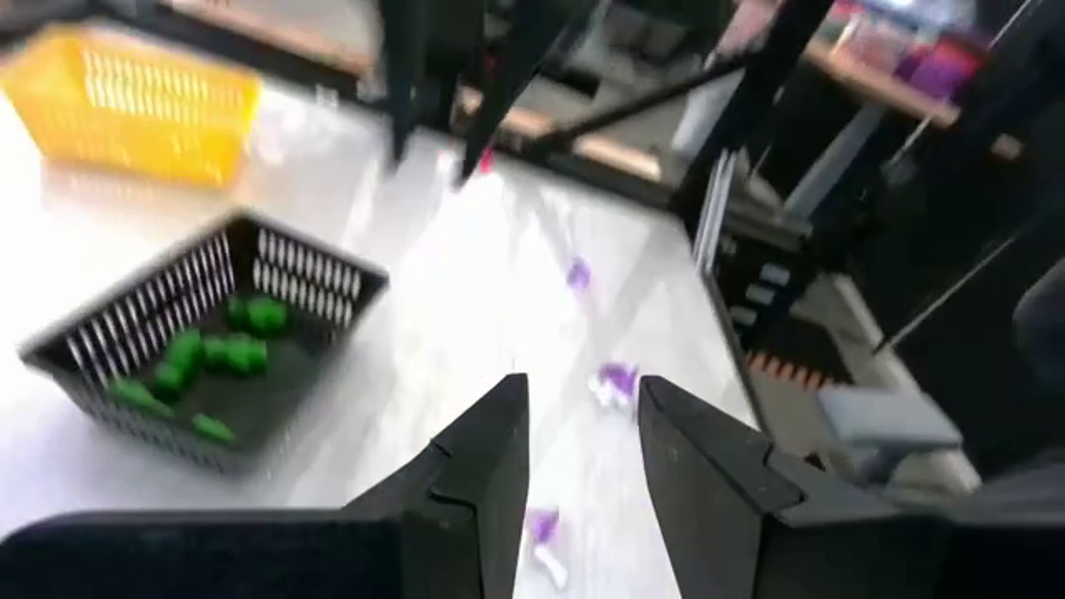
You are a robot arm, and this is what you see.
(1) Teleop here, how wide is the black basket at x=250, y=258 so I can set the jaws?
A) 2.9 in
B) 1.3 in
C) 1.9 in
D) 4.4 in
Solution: D) 4.4 in
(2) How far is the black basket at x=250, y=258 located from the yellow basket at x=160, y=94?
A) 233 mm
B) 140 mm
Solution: A) 233 mm
